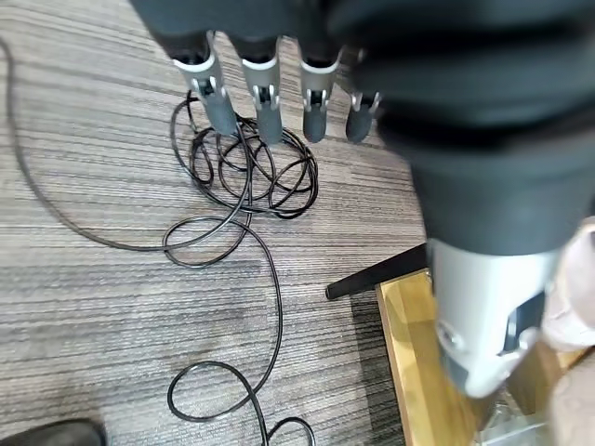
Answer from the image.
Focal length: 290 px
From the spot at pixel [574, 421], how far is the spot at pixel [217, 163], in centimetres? Looks like 47.3 cm.
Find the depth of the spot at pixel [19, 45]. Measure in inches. The spot at pixel [19, 45] sits about 15.4 in away.
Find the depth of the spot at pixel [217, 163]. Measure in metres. Around 0.457 m.
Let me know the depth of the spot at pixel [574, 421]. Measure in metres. I'd estimate 0.170 m.
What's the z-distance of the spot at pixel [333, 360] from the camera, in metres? Maybe 0.423 m.
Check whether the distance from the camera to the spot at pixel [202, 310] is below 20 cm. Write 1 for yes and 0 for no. 0
